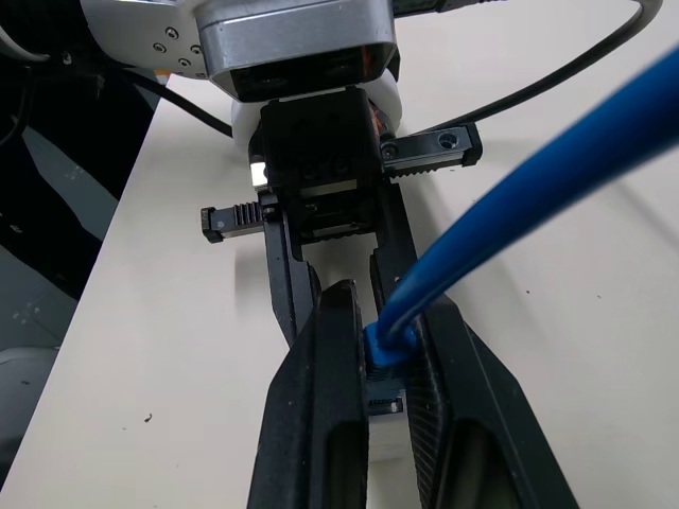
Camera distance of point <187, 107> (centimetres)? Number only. 22.7
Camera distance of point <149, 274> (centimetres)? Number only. 21.6
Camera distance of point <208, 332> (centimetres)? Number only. 19.0
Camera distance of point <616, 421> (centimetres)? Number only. 14.2
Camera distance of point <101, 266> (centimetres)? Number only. 22.7
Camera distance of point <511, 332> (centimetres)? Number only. 16.8
